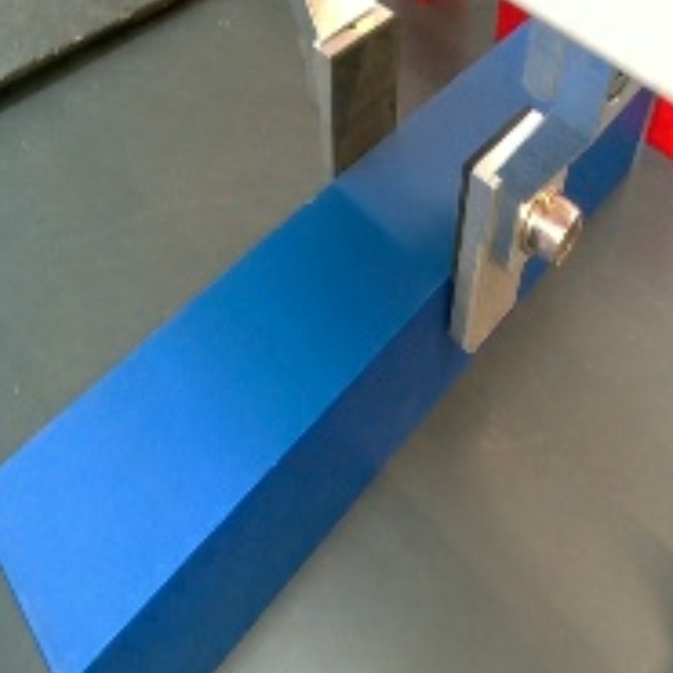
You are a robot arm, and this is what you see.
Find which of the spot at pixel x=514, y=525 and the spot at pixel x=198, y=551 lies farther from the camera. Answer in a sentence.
Of the spot at pixel x=514, y=525 and the spot at pixel x=198, y=551, the one farther from the camera is the spot at pixel x=514, y=525.
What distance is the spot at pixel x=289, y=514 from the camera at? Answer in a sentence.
From the lens, the spot at pixel x=289, y=514 is about 13.4 centimetres away.
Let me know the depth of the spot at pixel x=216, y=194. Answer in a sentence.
The spot at pixel x=216, y=194 is at a depth of 20.5 centimetres.
